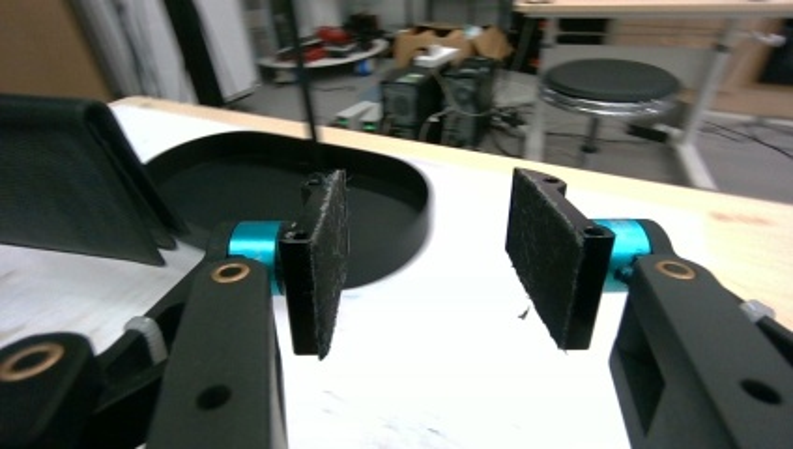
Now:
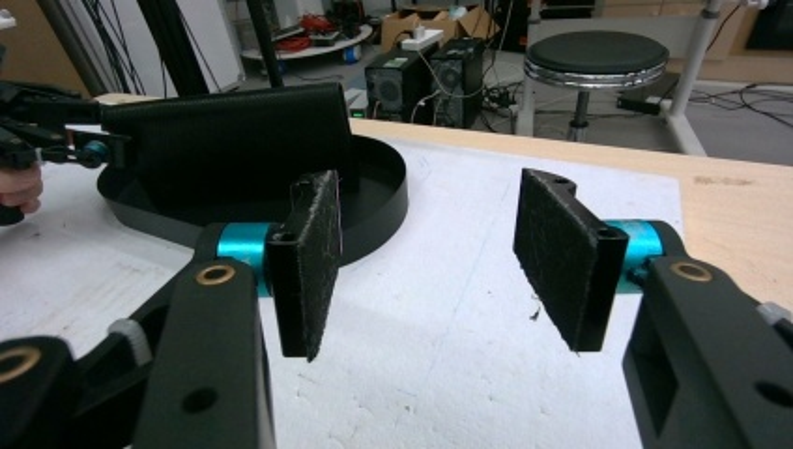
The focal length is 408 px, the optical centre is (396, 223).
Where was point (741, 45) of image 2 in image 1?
[752, 79]
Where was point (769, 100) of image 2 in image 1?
[778, 134]
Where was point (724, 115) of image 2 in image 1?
[733, 146]
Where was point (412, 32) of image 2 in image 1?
[426, 49]
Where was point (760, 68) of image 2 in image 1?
[769, 102]
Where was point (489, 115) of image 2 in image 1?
[498, 134]
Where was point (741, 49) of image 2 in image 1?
[752, 83]
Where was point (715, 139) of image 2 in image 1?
[723, 170]
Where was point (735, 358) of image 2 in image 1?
on the gripper
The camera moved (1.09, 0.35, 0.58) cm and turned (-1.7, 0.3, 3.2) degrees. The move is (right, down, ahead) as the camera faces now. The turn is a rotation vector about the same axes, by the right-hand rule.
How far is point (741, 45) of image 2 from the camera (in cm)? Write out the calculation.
In image 1: (752, 79)
Lens distortion: small
Corrected for the turn = (752, 79) rotated by (1.7, -0.3, -3.2) degrees = (743, 46)
Parallax in x = 743 - 741 = 2 px, too small to triangulate
Estimated depth: about 191.5 cm
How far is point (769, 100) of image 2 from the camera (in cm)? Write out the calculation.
In image 1: (778, 134)
Lens distortion: small
Corrected for the turn = (778, 134) rotated by (1.7, -0.3, -3.2) degrees = (771, 100)
Parallax in x = 771 - 769 = 2 px, too small to triangulate
Estimated depth: about 180.6 cm
